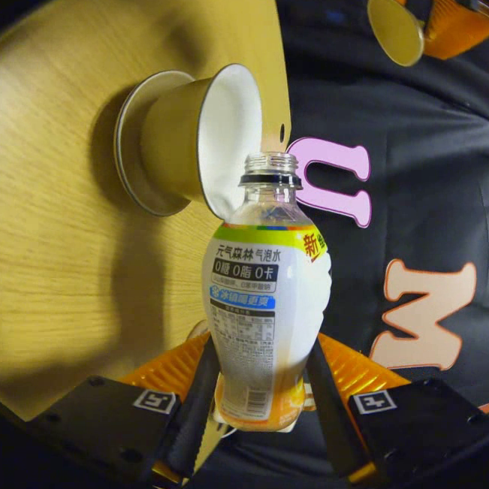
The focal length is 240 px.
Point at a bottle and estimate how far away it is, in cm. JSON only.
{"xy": [268, 256], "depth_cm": 9.1}
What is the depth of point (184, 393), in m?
0.072
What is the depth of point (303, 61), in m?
0.618
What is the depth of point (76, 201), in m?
0.096
